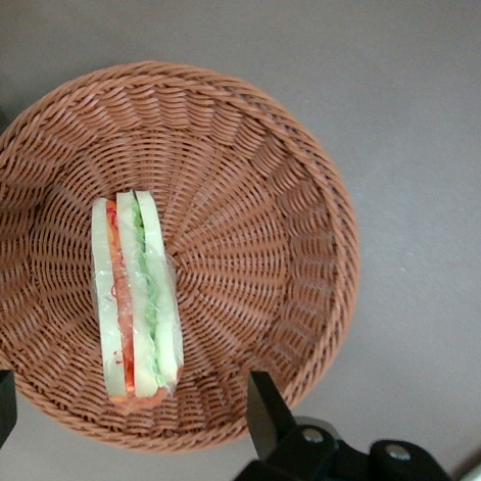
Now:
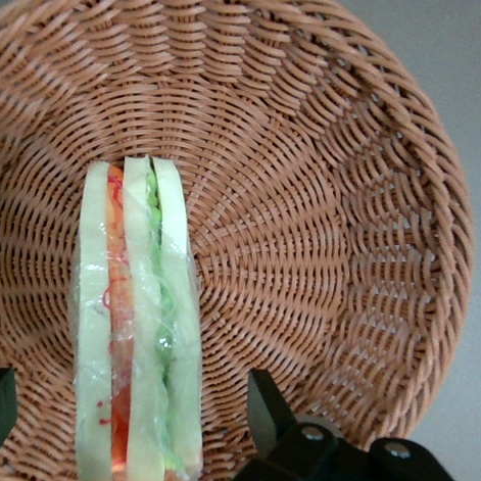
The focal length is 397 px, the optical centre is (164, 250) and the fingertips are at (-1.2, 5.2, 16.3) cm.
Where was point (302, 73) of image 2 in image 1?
[228, 121]
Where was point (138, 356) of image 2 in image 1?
[135, 323]
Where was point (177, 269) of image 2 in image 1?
[157, 265]
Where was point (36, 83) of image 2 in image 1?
[50, 151]
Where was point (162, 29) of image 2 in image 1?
[129, 104]
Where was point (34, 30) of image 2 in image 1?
[45, 122]
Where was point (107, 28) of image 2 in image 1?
[92, 110]
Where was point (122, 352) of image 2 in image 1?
[125, 322]
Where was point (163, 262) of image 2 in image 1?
[147, 263]
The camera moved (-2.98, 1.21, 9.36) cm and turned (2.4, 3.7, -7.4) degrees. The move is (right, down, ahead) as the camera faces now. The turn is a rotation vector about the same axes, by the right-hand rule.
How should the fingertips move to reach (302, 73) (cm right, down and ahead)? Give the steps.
Same point in image 1: (228, 121)
Lens distortion: small
With the camera's turn undone = (228, 121) rotated by (-2.4, -3.7, 7.4) degrees = (216, 148)
Shift in x = 216 - 302 = -86 px
Pixels from centre = 216 - 164 = 52 px
Depth = (focal length × move right - pixels from centre × move ahead) / shift = (397 × (-2.98) - 52 × 9.36) / (-86) = (-1183.06 - 486.72) / (-86) = -1669.78 / (-86) = 19.4 cm
Right of the camera = (x - centre x) × depth / focal length = (302 - 164) × 19.4 / 397 = 6.7 cm
Down from the camera = (y - centre y) × depth / focal length = (73 - 250) × 19.4 / 397 = -8.6 cm
From the fingertips = (right, down, depth) - fingertips = (6.7, -8.6, 19.4) - (-1.2, 5.2, 16.3) = (7.9, -13.8, 3.1) cm
Is that point where the fingertips would close? no
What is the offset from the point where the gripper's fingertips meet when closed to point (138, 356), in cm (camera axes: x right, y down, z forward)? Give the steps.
Same point in image 1: (135, 323)
Lens distortion: small
With the camera's turn undone = (135, 323) rotated by (-2.4, -3.7, 7.4) degrees = (98, 335)
Shift in x = 98 - 138 = -40 px
Pixels from centre = 98 - 164 = -66 px
Depth = (focal length × move right - pixels from centre × move ahead) / shift = (397 × (-2.98) - (-66) × 9.36) / (-40) = (-1183.06 - (-617.76)) / (-40) = -565.3 / (-40) = 14.1 cm
Right of the camera = (x - centre x) × depth / focal length = (138 - 164) × 14.1 / 397 = -0.9 cm
Down from the camera = (y - centre y) × depth / focal length = (356 - 250) × 14.1 / 397 = 3.8 cm
From the fingertips = (right, down, depth) - fingertips = (-0.9, 3.8, 14.1) - (-1.2, 5.2, 16.3) = (0.3, -1.4, -2.2) cm
Is that point where the fingertips would close? no
